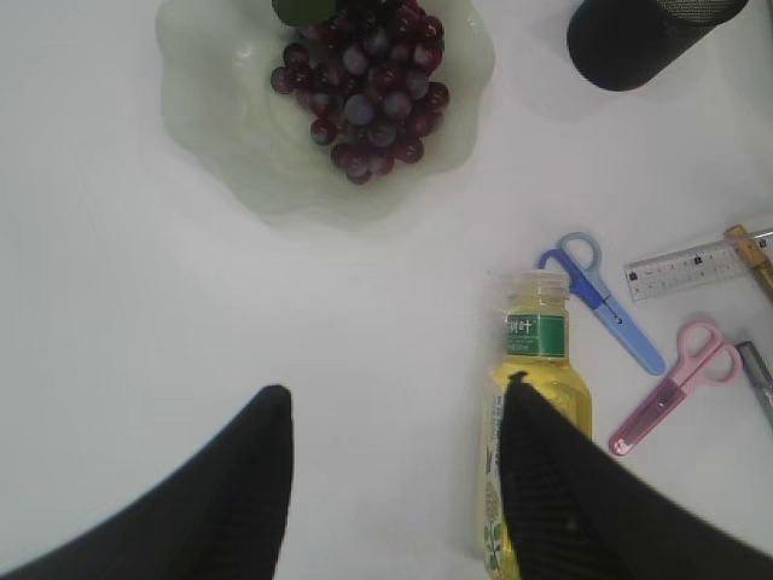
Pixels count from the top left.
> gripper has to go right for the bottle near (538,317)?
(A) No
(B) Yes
B
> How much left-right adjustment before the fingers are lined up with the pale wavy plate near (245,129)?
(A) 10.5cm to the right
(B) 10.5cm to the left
B
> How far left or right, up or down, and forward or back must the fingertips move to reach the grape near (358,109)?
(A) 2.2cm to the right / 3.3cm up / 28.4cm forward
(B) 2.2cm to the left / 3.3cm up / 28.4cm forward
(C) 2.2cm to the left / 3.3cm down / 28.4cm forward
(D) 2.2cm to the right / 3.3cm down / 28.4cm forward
B
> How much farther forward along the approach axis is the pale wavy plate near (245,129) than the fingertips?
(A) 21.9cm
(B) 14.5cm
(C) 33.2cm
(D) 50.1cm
C
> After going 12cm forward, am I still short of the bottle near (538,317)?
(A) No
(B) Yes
B
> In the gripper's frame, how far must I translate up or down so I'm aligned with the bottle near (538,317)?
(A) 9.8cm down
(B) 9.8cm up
A
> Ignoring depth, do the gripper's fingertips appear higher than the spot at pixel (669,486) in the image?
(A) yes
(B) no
A
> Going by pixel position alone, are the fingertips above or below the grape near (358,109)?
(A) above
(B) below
B
